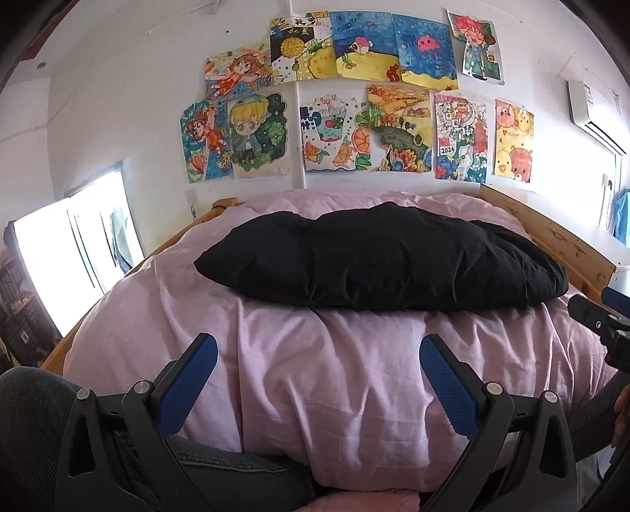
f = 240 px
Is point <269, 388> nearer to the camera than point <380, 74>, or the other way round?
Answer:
point <269, 388>
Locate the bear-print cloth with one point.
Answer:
can't see any bear-print cloth
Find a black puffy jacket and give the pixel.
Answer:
<378, 259>
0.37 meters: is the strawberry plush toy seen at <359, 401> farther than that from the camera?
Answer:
no strawberry plush toy in this image
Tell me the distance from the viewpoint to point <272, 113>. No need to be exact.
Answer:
0.77 meters
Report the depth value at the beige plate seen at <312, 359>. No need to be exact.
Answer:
no beige plate in view
